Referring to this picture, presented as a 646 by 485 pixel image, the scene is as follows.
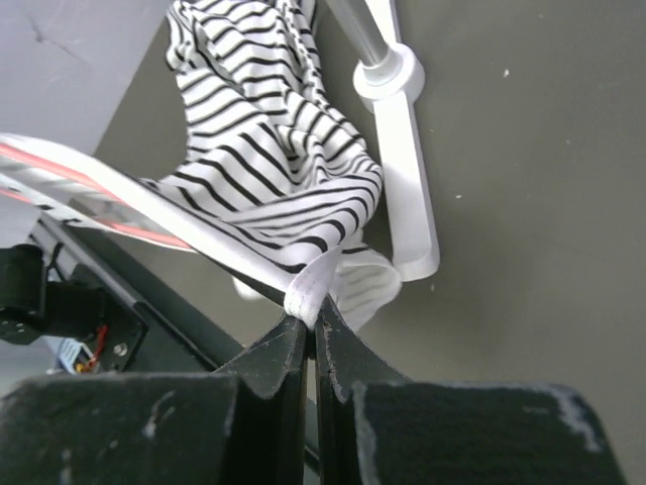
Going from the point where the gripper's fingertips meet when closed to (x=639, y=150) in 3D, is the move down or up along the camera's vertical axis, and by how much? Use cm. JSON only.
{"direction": "up", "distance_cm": 8.1}

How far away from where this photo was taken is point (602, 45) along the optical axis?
0.28 meters

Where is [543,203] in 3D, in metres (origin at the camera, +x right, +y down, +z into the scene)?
(0.150, -0.029, 0.267)

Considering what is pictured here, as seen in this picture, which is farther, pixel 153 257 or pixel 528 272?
pixel 153 257

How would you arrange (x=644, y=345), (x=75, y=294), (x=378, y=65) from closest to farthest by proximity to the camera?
(x=644, y=345) < (x=378, y=65) < (x=75, y=294)

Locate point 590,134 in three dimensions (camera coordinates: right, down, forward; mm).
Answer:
(181, -75, 264)

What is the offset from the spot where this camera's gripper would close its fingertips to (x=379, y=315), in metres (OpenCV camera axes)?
(0.047, 0.034, 0.157)

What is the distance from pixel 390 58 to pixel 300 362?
11.74 inches

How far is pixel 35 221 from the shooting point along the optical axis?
26.84 inches

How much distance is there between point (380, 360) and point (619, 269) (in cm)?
22.3

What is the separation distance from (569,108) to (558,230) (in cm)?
9.1

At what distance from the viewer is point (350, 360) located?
8.4cm

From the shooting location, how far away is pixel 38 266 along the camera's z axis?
412mm

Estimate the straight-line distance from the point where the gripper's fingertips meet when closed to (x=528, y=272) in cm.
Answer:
17.8

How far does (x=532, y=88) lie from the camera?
0.963ft

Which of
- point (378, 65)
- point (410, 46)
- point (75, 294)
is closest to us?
point (378, 65)

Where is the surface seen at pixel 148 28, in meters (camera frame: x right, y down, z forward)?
(-0.313, -0.390, 0.704)

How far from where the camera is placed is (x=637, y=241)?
234mm

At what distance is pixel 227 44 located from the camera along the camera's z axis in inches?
14.86

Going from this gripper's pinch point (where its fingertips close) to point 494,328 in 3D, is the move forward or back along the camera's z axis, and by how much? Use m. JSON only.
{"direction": "forward", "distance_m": 0.112}

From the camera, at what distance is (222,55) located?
37.8cm

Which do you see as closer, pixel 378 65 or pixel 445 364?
pixel 445 364

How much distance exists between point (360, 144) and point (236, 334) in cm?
20.9

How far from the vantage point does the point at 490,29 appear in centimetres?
32.7

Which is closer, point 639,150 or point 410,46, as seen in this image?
point 639,150

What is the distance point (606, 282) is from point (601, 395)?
66 mm

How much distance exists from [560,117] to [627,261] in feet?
0.36
